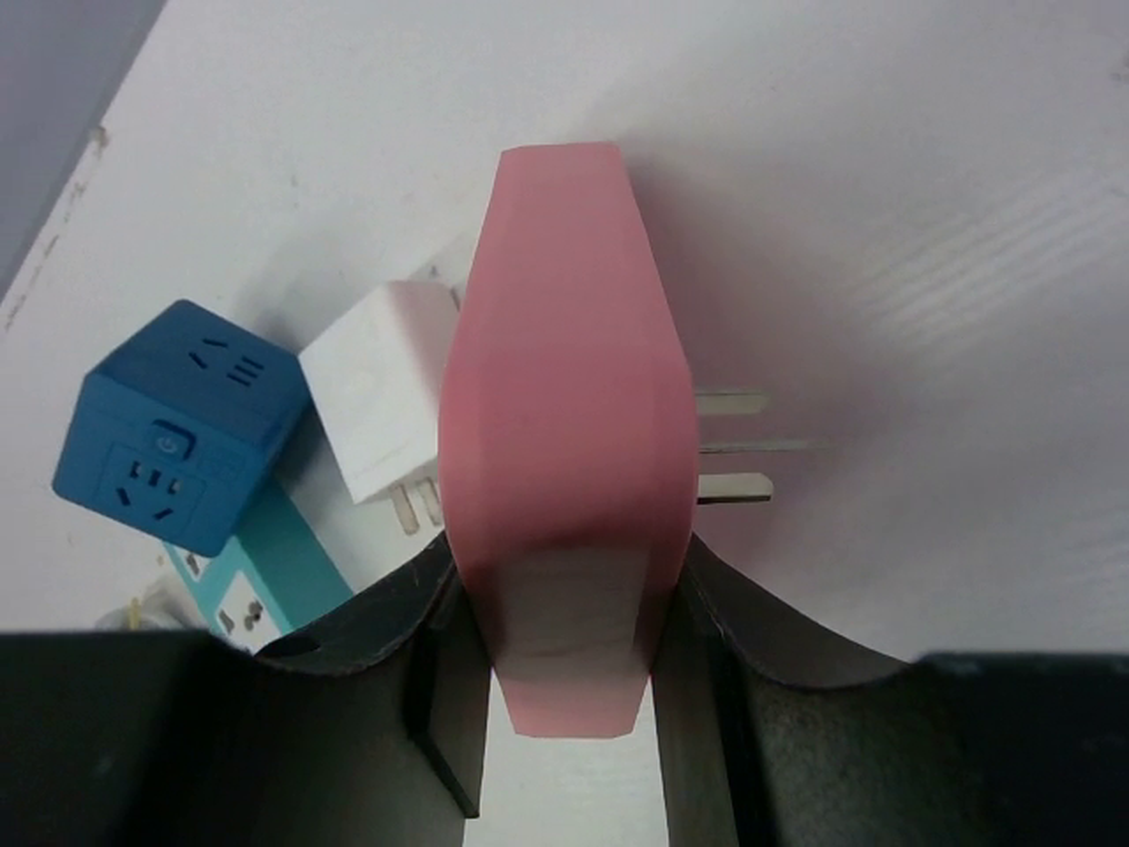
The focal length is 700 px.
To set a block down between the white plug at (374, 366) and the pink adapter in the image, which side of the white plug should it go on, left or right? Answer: right
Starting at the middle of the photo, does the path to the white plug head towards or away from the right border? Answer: away from
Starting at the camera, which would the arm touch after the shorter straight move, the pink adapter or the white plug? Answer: the pink adapter
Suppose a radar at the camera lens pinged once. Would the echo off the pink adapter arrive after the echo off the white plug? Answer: no
